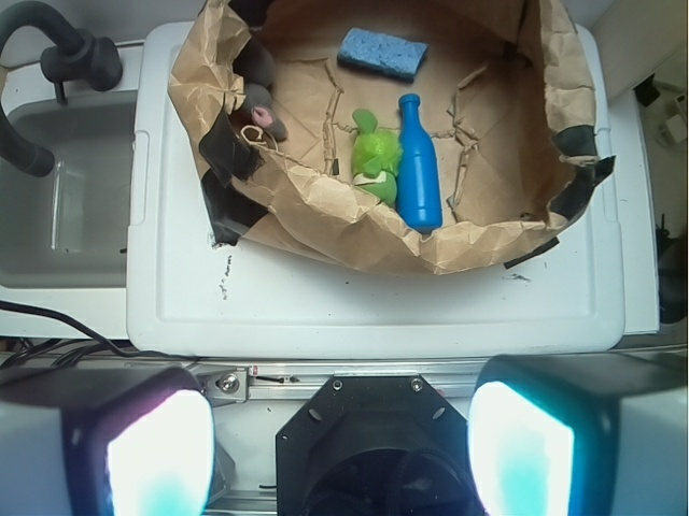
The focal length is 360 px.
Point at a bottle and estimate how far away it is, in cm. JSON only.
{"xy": [419, 163], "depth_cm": 26.8}
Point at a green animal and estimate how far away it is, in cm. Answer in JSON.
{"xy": [376, 157], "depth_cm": 25.6}
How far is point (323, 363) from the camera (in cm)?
27.8
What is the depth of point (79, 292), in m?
0.29
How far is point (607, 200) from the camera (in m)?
0.28
